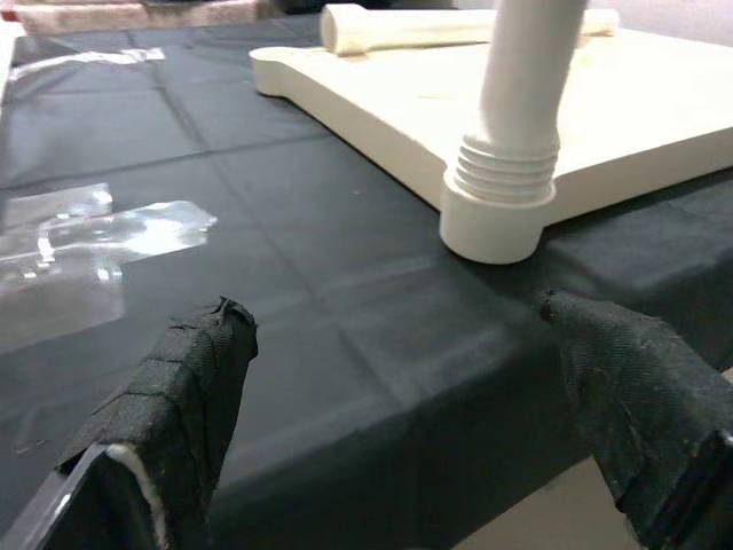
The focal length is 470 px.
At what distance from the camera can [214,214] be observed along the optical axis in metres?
0.280

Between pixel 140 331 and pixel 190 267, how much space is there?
4.7 centimetres

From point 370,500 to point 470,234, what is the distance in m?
0.126

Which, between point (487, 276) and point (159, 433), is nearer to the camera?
point (159, 433)

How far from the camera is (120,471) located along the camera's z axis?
57 mm

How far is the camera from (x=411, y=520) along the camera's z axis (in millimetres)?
191

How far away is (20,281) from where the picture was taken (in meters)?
0.226

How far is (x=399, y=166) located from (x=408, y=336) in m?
0.139

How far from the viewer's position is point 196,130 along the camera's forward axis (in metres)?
0.400

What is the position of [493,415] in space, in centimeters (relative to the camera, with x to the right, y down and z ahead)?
(5.2, 5.9, 19.1)

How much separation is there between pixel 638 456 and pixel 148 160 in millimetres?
360

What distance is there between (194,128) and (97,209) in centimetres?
14.6

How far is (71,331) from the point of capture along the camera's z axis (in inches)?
7.87

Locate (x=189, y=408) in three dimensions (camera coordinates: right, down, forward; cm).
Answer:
(-2.6, 2.0, 6.9)

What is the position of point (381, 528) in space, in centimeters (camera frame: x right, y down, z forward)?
(0.6, 10.2, 18.3)

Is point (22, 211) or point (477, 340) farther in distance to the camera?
point (22, 211)

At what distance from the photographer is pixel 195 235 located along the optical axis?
261 mm

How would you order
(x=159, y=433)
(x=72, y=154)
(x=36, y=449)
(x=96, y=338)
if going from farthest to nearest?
(x=72, y=154)
(x=96, y=338)
(x=36, y=449)
(x=159, y=433)

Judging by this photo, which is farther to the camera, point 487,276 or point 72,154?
point 72,154

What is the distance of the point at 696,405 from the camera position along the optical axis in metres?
0.062

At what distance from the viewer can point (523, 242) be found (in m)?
0.228

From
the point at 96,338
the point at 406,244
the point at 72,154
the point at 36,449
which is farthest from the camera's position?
the point at 72,154
